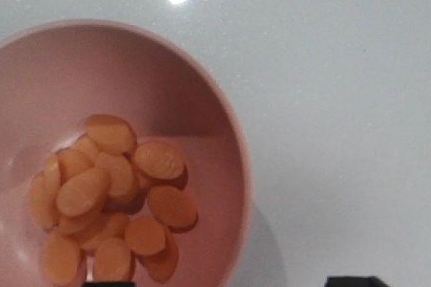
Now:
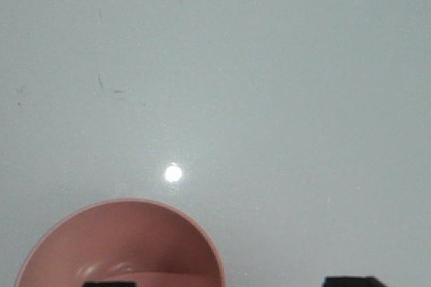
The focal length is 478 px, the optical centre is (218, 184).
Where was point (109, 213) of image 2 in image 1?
[26, 49]
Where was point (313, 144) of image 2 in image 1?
out of view
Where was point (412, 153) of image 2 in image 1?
out of view
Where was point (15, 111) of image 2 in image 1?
out of view
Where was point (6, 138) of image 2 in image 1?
out of view
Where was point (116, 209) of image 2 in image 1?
[35, 40]
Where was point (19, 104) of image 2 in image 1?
out of view
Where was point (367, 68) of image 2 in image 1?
out of view
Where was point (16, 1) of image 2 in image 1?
out of view
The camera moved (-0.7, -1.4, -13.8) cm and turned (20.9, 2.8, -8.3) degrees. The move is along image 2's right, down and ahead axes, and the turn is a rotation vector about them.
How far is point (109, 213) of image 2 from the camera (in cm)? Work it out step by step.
In image 1: (26, 49)
Lens distortion: small
With the camera's turn undone = (26, 49) rotated by (-20.9, -2.8, 8.3) degrees = (16, 198)
Shift in x = 16 - 109 = -93 px
Pixels from centre = 16 - 218 = -202 px
Depth = (focal length * move right - pixels from centre * move ahead) / shift = (478 * (-0.7) - (-202) * (-13.8)) / (-93) = (-334.6 - 2787.6) / (-93) = -3122.2 / (-93) = 33.6 cm
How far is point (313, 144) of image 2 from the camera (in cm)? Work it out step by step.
In image 1: out of view, so can't triangulate
Depth by eye: about 43.8 cm
